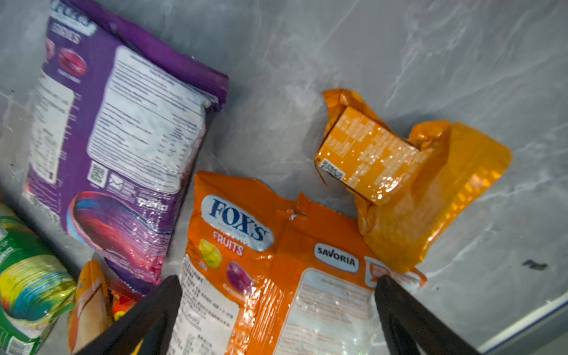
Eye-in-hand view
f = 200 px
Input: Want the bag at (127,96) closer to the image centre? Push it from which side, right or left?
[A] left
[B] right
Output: A
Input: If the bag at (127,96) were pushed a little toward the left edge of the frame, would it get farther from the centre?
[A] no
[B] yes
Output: B
